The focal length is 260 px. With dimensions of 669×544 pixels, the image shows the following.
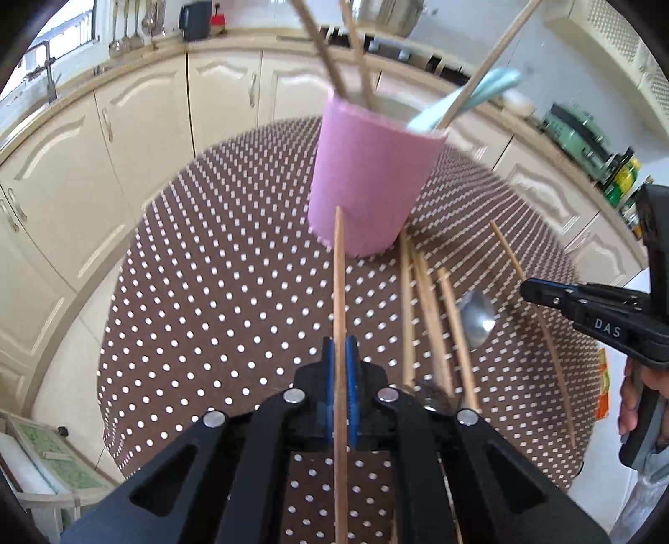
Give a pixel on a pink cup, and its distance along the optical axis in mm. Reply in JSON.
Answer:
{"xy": [368, 176], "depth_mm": 131}

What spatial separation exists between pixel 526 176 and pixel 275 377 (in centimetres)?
80.5

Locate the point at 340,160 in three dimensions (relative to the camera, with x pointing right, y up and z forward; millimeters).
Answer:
(2, 66, 130)

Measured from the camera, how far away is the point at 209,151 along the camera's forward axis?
9.32 inches

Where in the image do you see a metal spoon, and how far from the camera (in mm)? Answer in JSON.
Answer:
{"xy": [477, 320], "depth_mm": 169}

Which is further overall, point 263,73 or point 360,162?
point 263,73

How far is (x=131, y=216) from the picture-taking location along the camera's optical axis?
844 mm

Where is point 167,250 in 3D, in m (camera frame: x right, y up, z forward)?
(-0.126, 0.022, 0.162)

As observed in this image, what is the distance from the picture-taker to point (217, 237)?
0.176m

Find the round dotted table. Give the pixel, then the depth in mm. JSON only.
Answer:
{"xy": [209, 272], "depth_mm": 160}

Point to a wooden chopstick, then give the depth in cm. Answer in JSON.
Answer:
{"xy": [340, 272], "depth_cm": 14.0}

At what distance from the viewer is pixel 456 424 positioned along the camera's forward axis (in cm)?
6.2

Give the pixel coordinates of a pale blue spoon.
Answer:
(493, 83)

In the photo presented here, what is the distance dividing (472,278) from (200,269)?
21.9 cm

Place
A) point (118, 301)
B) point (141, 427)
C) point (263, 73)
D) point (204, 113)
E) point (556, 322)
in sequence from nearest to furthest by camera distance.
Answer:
point (141, 427) → point (118, 301) → point (556, 322) → point (263, 73) → point (204, 113)

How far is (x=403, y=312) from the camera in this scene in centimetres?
17.1

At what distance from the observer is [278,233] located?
189mm

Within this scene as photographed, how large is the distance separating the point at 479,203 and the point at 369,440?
31.0cm

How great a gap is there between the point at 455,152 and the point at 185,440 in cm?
46.5

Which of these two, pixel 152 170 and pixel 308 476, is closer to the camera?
pixel 308 476

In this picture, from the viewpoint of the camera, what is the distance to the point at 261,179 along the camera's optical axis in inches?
8.73

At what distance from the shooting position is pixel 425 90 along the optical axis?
518 mm
